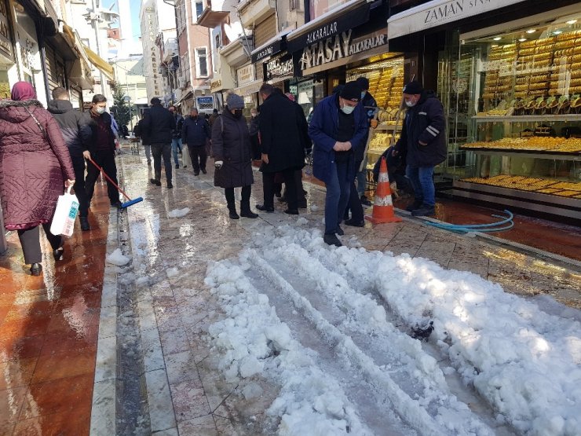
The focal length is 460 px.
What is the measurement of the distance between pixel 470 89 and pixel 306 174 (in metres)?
4.87

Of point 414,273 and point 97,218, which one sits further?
point 97,218

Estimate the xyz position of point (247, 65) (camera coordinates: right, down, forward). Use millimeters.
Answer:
(-1931, -6875, 20609)

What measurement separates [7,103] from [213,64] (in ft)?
93.7

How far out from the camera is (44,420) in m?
2.46

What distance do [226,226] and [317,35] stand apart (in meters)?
5.28

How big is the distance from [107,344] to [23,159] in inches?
94.3

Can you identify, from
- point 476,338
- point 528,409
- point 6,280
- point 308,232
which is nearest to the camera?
point 528,409

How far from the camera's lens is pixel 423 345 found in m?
3.06

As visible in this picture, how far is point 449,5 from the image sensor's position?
232 inches

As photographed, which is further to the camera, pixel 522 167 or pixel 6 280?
pixel 522 167

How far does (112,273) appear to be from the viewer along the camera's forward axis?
4727mm

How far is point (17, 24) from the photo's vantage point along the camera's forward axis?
912cm

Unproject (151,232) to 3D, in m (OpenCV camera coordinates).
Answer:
(-2.02, 0.21, 6.63)

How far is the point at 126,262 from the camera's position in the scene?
5.22m

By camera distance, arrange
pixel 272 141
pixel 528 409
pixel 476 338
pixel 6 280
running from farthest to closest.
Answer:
pixel 272 141
pixel 6 280
pixel 476 338
pixel 528 409

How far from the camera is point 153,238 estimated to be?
6.26 metres

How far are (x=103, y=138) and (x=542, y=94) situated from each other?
7.14 metres

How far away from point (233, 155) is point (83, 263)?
8.47ft

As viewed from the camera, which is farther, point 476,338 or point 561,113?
point 561,113

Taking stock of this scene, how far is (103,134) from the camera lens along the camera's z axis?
7.84m

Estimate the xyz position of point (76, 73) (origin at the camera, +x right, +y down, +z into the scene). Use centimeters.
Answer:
(-869, -587, 1855)

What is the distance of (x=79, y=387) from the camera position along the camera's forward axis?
2.74m
